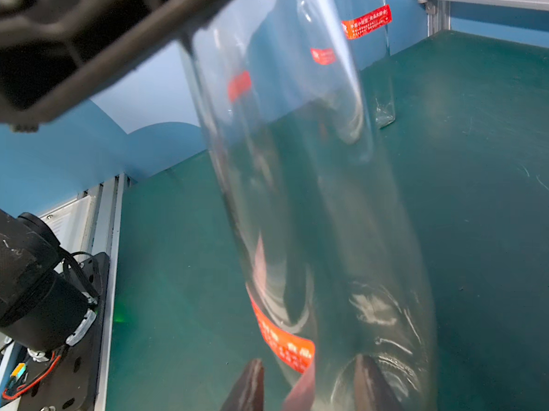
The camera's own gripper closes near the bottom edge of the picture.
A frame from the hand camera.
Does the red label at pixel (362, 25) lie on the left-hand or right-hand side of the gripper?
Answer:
right
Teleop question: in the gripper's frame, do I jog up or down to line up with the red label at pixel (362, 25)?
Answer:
up
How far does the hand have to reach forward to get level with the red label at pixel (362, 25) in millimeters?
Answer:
376
